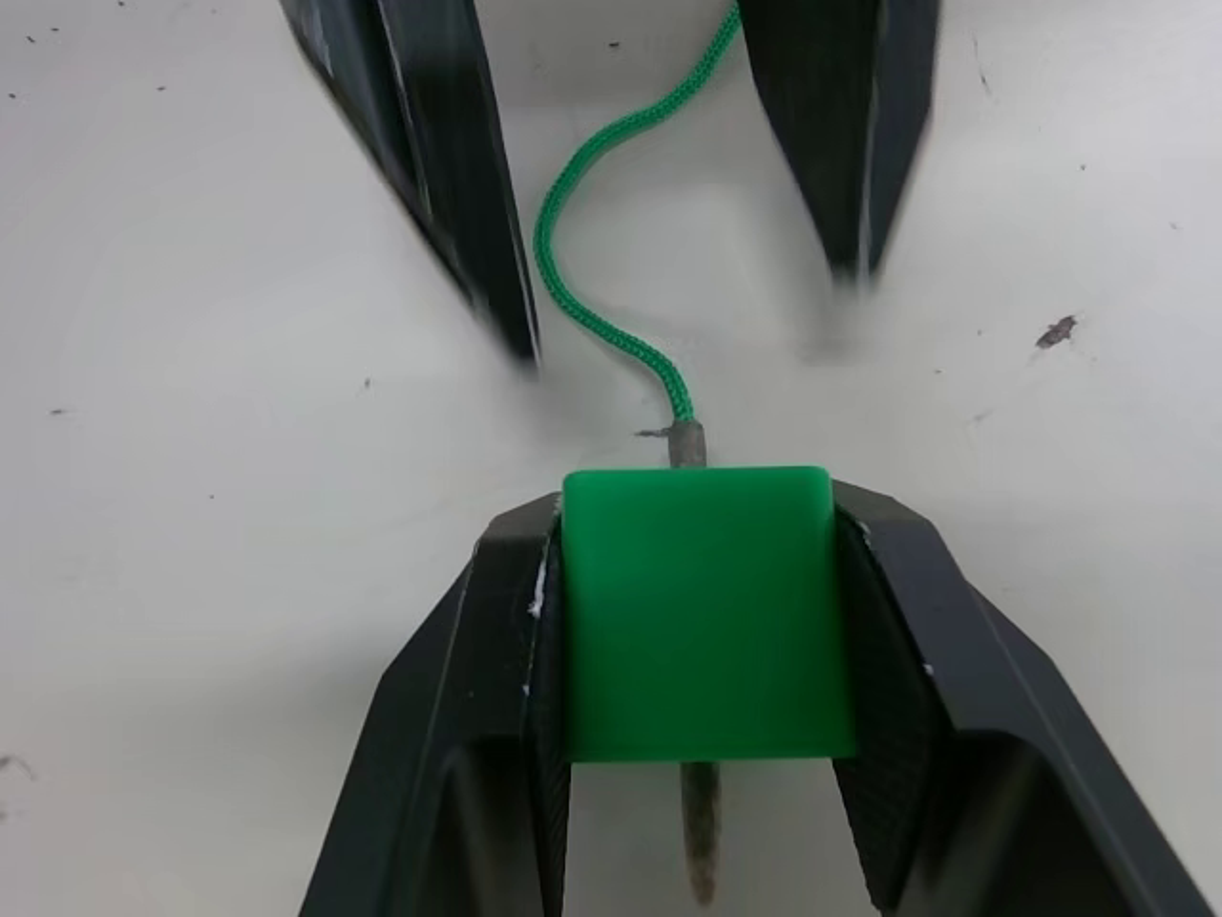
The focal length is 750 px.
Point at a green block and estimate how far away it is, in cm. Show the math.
Pixel: (703, 612)
Edge pixels: (705, 468), (711, 758)
Span in pixels = √((711 − 705)² + (758 − 468)²) = 290 px
Real span ≈ 2.9 cm
Depth = focal length × real span / span in pixels = 750 × 2.9 / 290 = 7.5 cm
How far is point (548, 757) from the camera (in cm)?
6.4
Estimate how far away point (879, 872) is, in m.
0.069
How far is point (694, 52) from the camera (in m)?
0.122
